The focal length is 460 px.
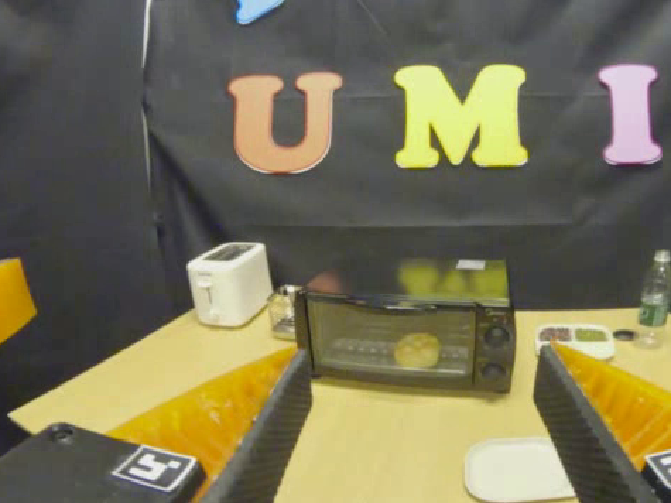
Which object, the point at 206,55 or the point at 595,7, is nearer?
the point at 595,7

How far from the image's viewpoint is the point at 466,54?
1.065 meters

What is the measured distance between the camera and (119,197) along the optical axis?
45.93 inches

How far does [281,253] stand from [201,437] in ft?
3.769

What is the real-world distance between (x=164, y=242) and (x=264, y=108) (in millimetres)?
548

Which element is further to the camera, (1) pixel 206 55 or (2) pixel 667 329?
(1) pixel 206 55

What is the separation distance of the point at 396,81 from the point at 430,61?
0.367 ft

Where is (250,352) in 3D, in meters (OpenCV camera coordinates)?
(-0.175, 0.234, 0.893)

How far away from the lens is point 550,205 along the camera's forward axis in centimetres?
107.6

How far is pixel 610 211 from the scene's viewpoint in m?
1.019

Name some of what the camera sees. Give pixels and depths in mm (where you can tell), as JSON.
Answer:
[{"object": "electric oven", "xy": [408, 342], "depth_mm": 704}, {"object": "white toaster", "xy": [228, 283], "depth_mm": 951}, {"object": "empty white plate", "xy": [516, 469], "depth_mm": 505}, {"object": "bottle", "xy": [656, 290], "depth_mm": 684}, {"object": "wooden table", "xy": [386, 474], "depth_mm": 544}, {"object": "snack tray", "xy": [574, 339]}]

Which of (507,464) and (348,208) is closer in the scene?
(507,464)

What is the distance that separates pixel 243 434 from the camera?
0.108 m

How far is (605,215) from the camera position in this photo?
40.43 inches

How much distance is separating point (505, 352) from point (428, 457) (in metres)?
0.216

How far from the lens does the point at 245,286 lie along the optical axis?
1.002 metres

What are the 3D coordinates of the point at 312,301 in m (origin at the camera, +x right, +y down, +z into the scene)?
(-0.037, 0.091, 0.720)

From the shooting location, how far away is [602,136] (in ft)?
3.253
